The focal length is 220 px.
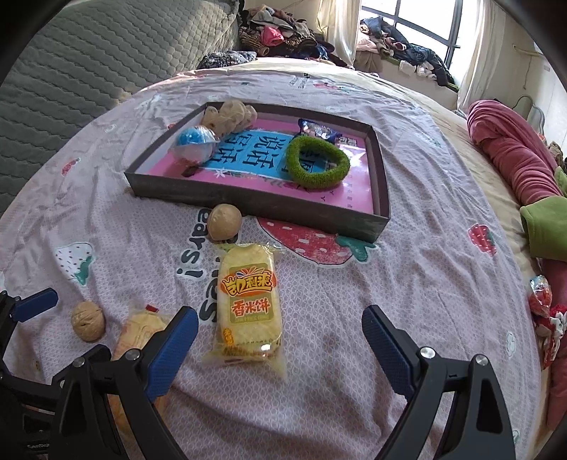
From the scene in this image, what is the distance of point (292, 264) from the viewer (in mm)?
181

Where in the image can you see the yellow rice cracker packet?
(250, 303)

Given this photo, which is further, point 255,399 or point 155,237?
point 155,237

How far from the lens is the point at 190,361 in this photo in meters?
0.122

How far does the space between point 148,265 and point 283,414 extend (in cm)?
16.2

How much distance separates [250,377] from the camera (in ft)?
0.393

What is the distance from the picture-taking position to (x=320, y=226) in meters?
0.205

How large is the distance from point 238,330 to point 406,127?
20.92 inches

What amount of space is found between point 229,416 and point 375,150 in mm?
338

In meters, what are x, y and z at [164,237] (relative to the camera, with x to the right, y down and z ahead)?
(-0.113, -0.009, 0.189)

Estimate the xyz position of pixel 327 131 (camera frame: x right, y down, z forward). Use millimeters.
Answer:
(66, -168, 277)

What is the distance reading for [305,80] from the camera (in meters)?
0.540

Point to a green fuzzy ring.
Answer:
(317, 161)

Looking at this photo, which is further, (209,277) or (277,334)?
(209,277)

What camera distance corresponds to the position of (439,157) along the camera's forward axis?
336mm

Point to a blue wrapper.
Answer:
(317, 133)

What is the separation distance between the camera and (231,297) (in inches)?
5.20

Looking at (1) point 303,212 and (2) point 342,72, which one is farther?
(2) point 342,72

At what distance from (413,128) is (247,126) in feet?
1.293

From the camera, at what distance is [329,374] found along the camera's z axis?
0.123m
